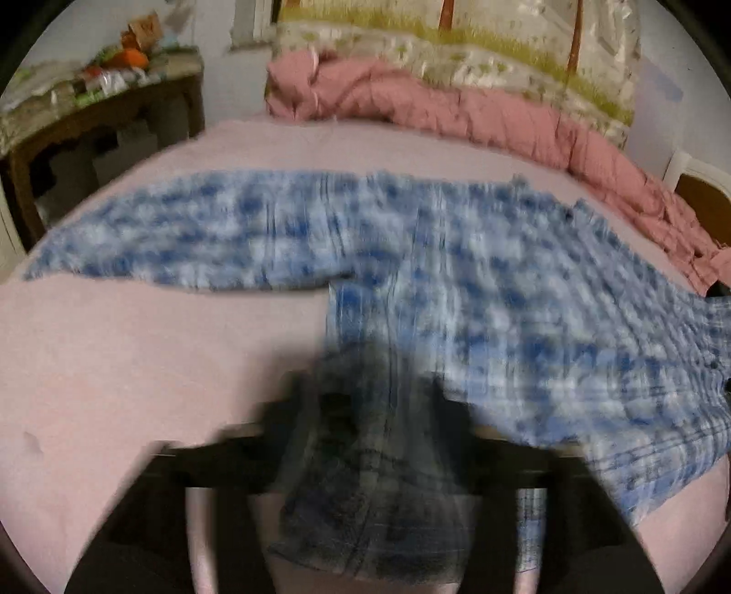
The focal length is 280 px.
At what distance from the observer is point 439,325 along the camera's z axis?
167 millimetres

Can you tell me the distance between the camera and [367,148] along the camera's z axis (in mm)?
448

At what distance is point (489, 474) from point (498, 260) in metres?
0.220

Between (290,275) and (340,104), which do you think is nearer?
(290,275)

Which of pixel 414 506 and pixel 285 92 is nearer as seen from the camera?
pixel 414 506

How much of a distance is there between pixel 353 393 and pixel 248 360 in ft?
0.193

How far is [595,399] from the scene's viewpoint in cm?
13.4

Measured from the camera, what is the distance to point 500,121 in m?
0.603

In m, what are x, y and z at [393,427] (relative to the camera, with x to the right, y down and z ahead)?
(0.013, 0.054, 0.115)

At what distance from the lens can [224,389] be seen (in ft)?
0.411

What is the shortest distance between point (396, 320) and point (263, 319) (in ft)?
0.259

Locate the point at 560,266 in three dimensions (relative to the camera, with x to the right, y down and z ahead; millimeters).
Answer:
(213, -42, 249)

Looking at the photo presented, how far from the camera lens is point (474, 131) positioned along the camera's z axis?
0.622m

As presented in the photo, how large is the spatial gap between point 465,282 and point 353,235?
0.304ft

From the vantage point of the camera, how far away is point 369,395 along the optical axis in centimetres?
12.7

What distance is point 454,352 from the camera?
0.153 m

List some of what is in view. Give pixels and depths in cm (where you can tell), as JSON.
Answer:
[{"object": "rolled pink quilt", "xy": [457, 105], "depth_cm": 62.3}, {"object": "pink bed sheet", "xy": [114, 357]}, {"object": "dark wooden table", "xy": [92, 114]}, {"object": "patterned pillow", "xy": [457, 36]}]

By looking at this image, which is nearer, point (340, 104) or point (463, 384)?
point (463, 384)
